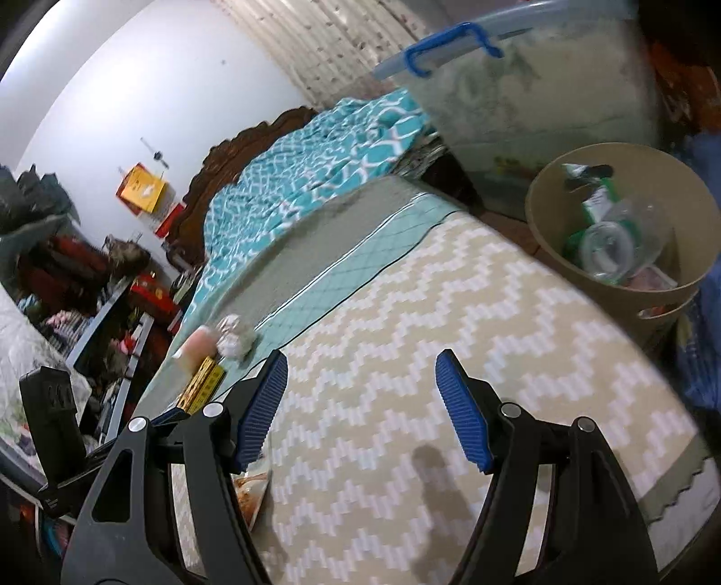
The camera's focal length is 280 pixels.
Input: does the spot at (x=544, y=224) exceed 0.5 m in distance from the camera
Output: No
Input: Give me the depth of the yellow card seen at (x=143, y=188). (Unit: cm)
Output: Around 173.2 cm
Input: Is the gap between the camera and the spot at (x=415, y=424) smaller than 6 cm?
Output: No
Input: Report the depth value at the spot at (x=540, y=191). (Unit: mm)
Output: Around 236 mm
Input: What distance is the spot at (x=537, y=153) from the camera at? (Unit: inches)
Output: Around 12.0 in
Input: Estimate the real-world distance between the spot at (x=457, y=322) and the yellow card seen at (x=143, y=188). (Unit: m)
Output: Around 2.622 m
